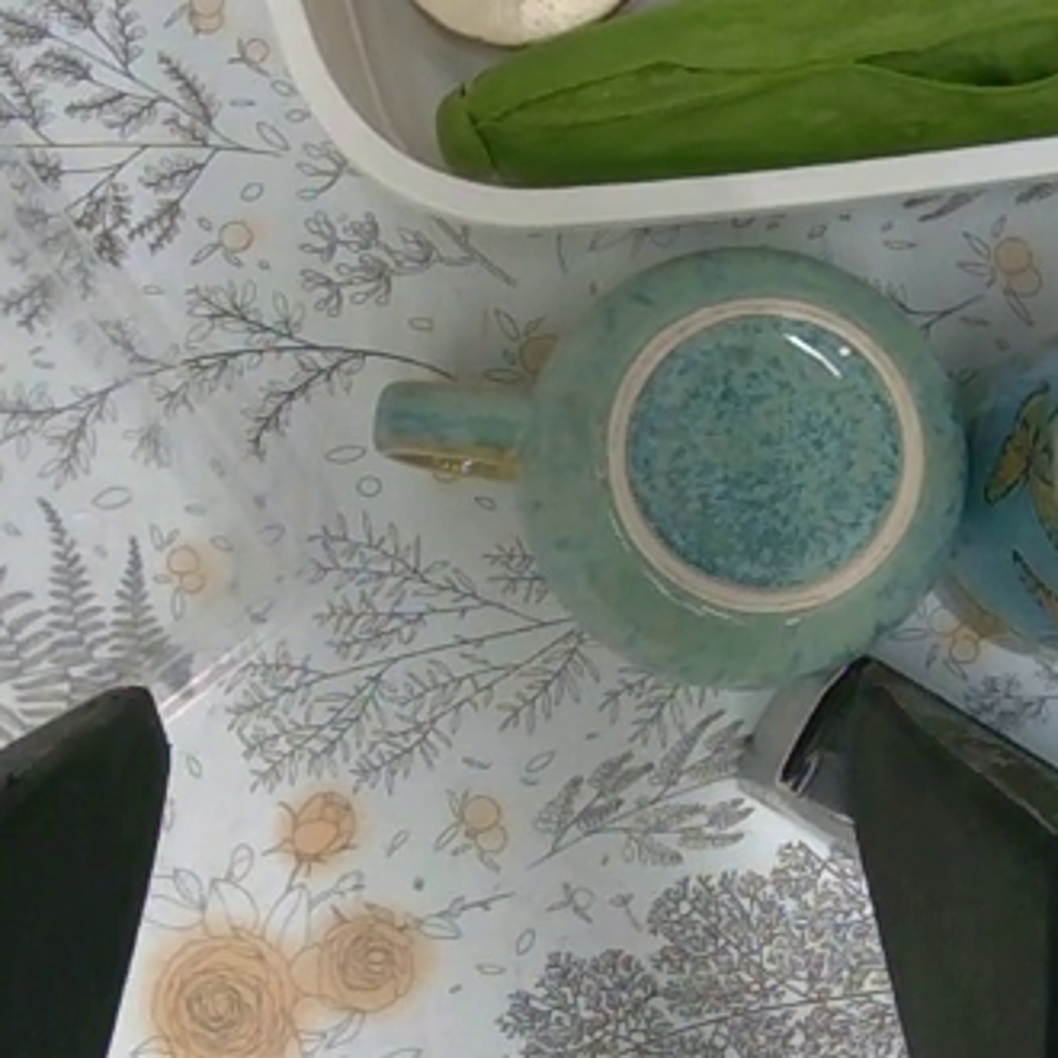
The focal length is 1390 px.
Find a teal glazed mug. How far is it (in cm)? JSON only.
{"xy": [729, 450], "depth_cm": 31.4}
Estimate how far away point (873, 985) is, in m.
0.39
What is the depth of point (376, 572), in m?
0.39
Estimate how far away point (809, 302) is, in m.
0.31
